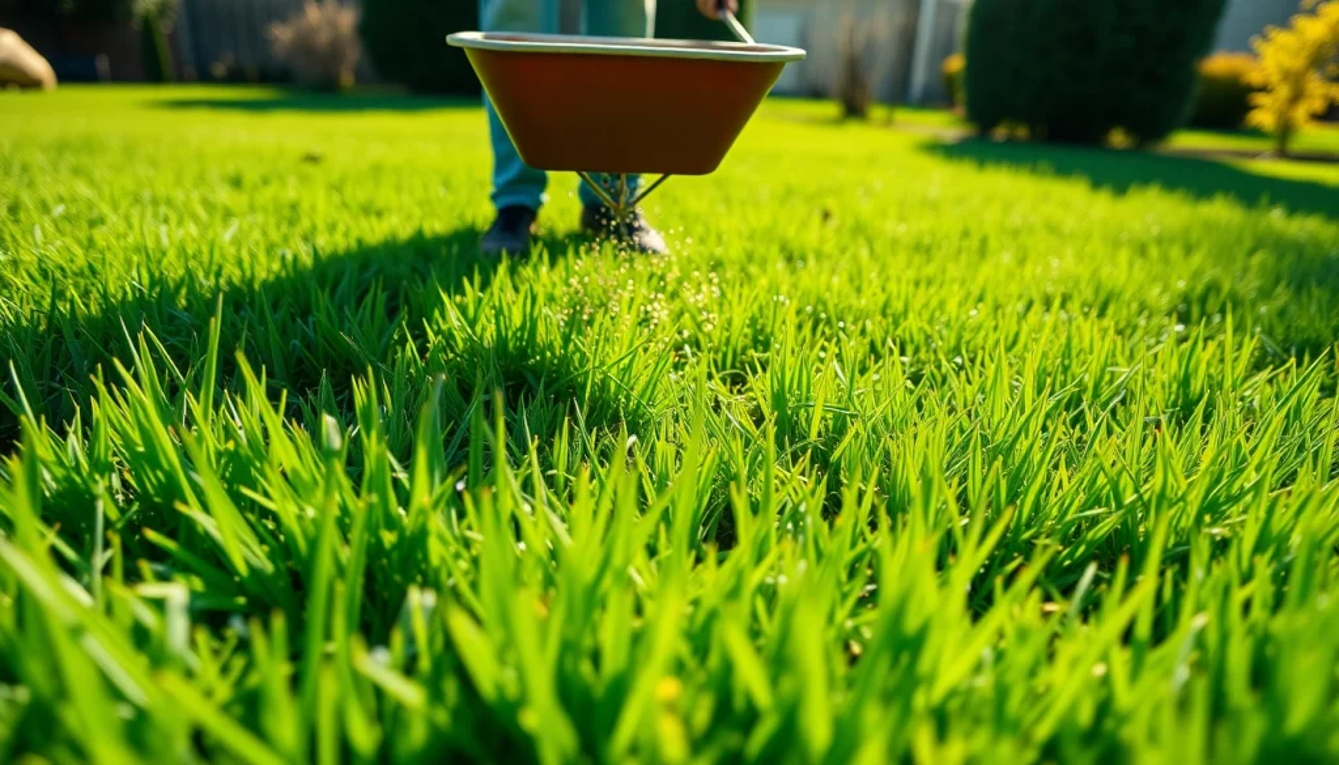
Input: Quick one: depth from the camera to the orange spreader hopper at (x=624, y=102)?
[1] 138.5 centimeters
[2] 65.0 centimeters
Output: [1]
